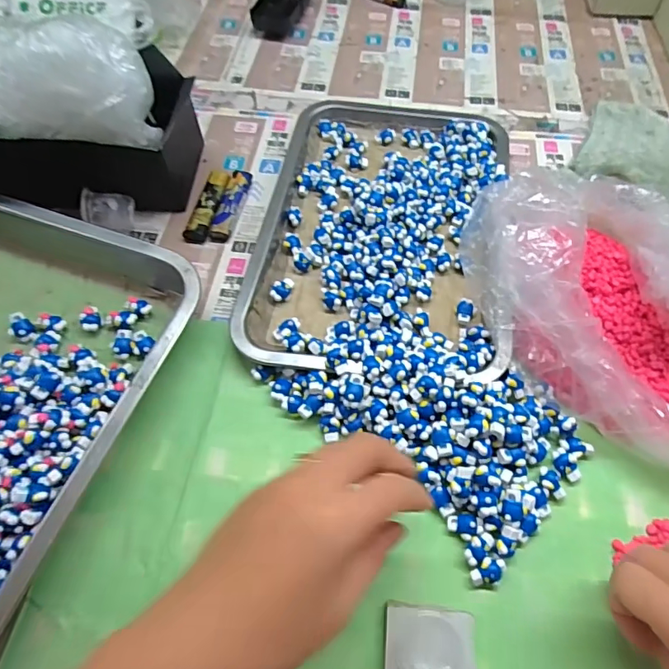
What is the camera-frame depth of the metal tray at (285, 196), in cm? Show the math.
Edges: (469, 113), (242, 358)
Actual size across the line of sight ≈ 29.4 cm
Size in pixels = √((469 - 242)² + (358 - 113)²) = 334 px
Focal length ≈ 480 px
Depth = focal length × actual size / size in pixels = 480 × 29.4 / 334 = 42.3 cm
